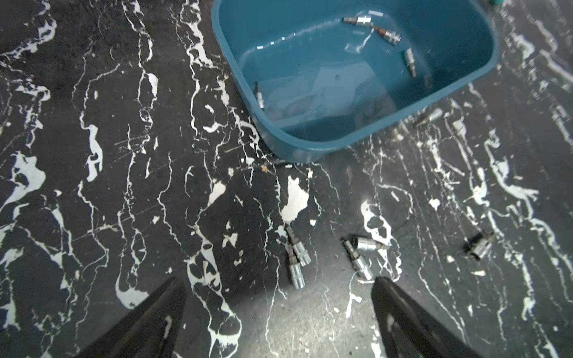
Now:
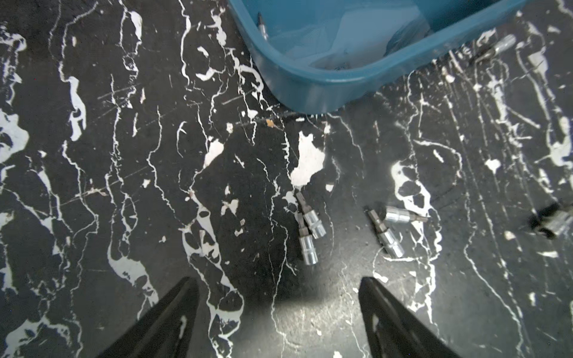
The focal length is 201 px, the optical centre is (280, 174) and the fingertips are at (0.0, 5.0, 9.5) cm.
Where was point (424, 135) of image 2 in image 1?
[384, 180]
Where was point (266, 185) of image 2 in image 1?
[261, 220]
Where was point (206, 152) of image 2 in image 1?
[210, 192]
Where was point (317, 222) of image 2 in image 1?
[304, 251]
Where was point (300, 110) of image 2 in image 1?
[288, 160]
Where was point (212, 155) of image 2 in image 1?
[215, 195]
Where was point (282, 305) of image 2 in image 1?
[275, 326]
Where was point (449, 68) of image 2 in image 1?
[399, 129]
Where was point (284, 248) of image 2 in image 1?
[276, 275]
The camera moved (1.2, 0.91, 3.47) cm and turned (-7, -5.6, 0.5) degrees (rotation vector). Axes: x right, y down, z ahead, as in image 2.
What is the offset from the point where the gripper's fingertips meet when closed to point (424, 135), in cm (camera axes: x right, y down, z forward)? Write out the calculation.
Match in image 1: (384, 180)
Lens distortion: small, but non-square pixels can throw off triangulation
Depth by eye: about 16.1 cm
Right of the camera = (x - centre x) * depth / focal length = (424 - 280) * 16.1 / 201 = 11.5 cm
Down from the camera = (y - centre y) * depth / focal length = (135 - 174) * 16.1 / 201 = -3.1 cm
Offset = (right, down, depth) - fingertips = (11.5, -3.1, 16.1) - (0.0, 5.0, 9.5) = (11.5, -8.1, 6.6) cm
Between the fingers? no
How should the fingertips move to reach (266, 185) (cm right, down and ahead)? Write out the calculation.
Match in image 1: (261, 220)
Lens distortion: small
Without the rotation = (261, 220) rotated by (7, 5.6, -0.5) degrees = (281, 195)
Parallax in x = 281 - 266 = 15 px
Pixels from centre = 281 - 280 = 1 px
Depth = (focal length * move right - pixels from centre * move ahead) / parallax = (201 * 1.2 - 1 * 3.47) / 15 = (241.2 - 3.47) / 15 = 237.73 / 15 = 15.8 cm
Right of the camera = (x - centre x) * depth / focal length = (266 - 280) * 15.8 / 201 = -1.1 cm
Down from the camera = (y - centre y) * depth / focal length = (185 - 174) * 15.8 / 201 = 0.9 cm
Offset = (right, down, depth) - fingertips = (-1.1, 0.9, 15.8) - (0.0, 5.0, 9.5) = (-1.1, -4.1, 6.3) cm
Between the fingers? no
